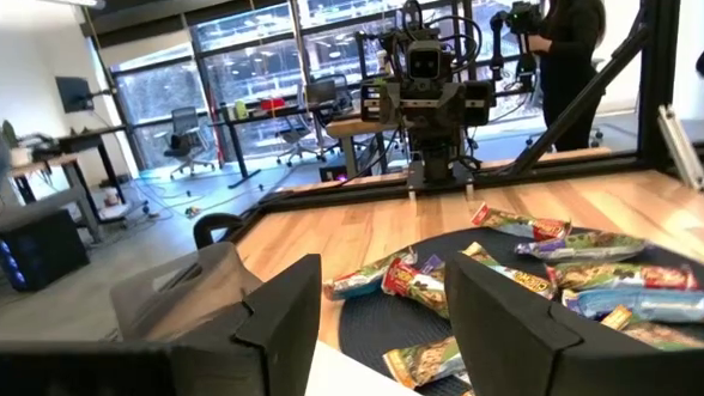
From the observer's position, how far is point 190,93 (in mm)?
4565

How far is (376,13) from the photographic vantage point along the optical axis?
3.951 meters

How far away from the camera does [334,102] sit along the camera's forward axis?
11.924 ft

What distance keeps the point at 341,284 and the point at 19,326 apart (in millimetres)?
2617

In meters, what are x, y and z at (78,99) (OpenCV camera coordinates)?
(-2.524, -0.906, 3.539)

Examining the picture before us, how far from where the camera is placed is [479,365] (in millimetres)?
84

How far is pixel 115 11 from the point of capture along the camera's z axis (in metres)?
4.380

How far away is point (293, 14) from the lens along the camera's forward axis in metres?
4.060

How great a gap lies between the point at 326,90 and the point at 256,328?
3.735m

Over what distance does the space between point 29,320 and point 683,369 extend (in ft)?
9.803

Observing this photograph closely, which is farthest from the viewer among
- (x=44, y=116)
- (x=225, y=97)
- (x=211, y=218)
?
(x=225, y=97)

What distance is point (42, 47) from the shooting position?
362.3 centimetres

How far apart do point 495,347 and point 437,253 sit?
455 millimetres

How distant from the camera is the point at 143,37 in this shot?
14.646ft

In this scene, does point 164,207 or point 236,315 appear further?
point 164,207

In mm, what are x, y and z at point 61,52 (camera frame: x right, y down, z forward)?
(-2895, -1456, 3830)

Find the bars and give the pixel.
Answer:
[533, 281]

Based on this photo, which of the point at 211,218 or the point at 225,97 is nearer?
the point at 211,218
